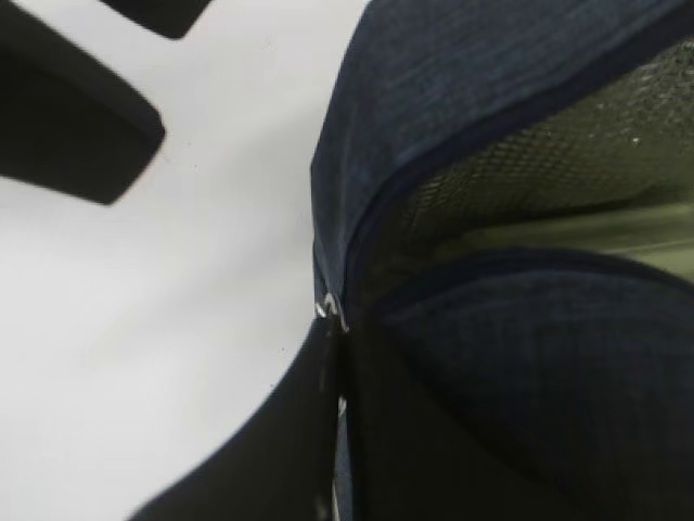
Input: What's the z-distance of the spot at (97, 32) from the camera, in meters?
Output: Estimated at 0.400 meters.
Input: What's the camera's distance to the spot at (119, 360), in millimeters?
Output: Close to 274 millimeters.
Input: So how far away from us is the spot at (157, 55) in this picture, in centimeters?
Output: Its depth is about 38.5 centimeters.
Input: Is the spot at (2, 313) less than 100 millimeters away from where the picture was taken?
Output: no
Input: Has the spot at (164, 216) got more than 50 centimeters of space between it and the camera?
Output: no
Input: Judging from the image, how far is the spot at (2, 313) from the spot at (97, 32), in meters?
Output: My estimate is 0.225 meters.
